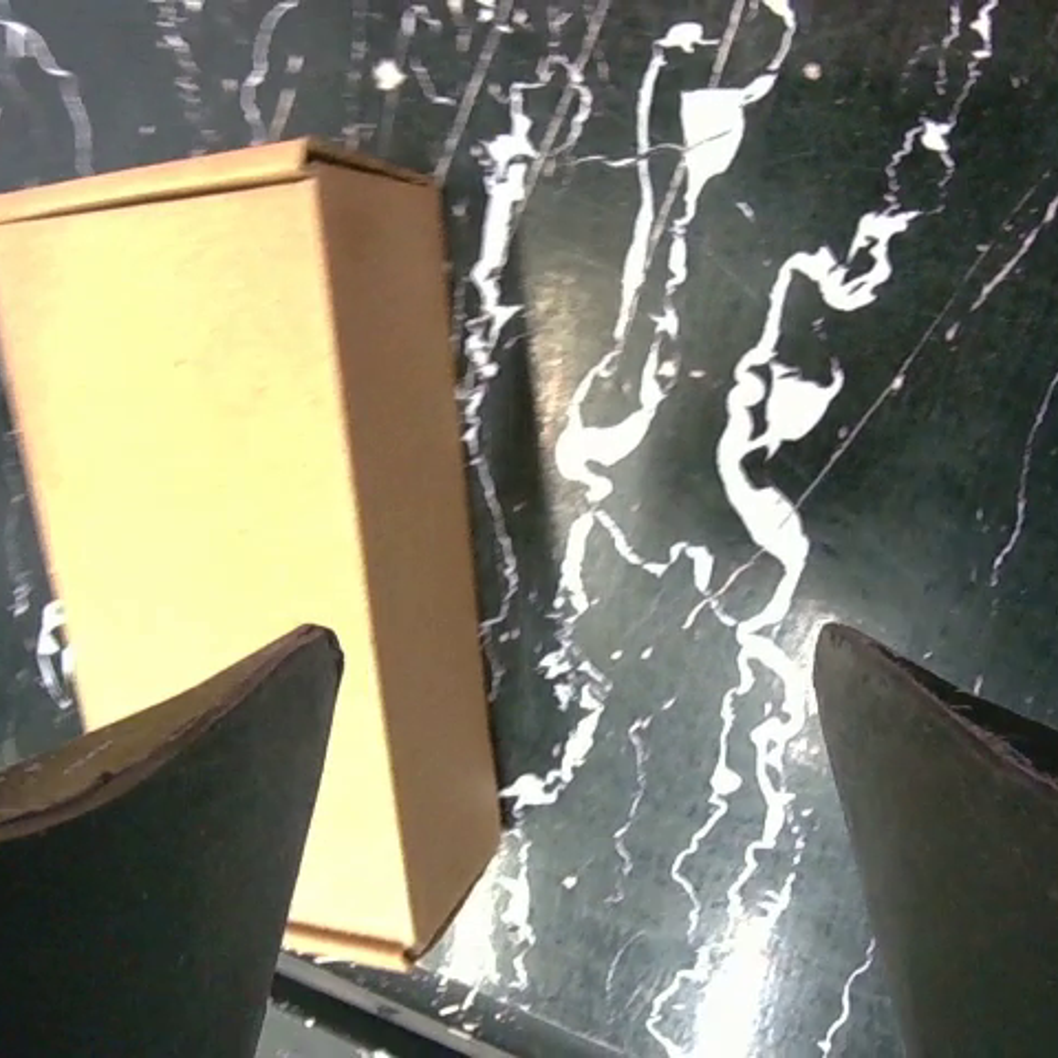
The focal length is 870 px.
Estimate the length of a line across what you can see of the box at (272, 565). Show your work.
True span ≈ 10.1 cm
Opposite edges: (64, 602), (468, 531)
Span in the image = √((468 − 64)² + (602 − 531)²) = 410 px
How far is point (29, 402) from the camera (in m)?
0.200
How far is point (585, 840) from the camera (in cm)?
24.3
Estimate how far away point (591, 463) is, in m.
0.213
